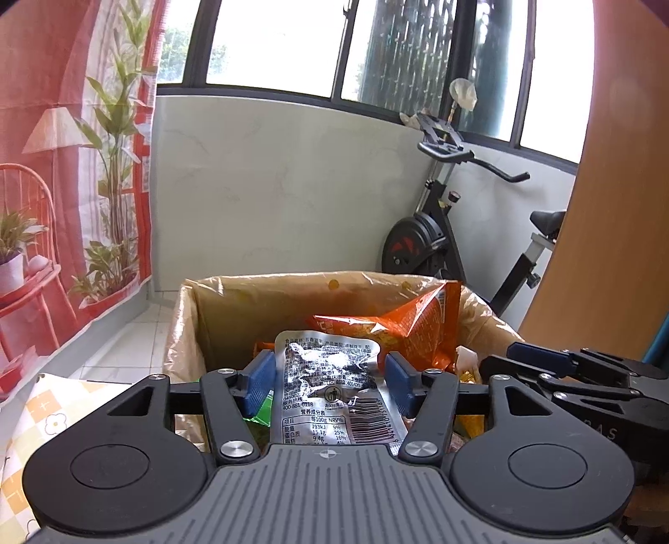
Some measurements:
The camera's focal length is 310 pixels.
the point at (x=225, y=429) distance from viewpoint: 66 millimeters
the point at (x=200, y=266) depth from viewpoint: 1324 millimeters
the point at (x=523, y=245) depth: 1005 millimeters
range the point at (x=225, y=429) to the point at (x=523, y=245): 1217 millimeters
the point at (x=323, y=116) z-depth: 1227 millimeters
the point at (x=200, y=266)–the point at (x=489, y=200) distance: 1298 millimeters
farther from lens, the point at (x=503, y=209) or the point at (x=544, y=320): the point at (x=503, y=209)
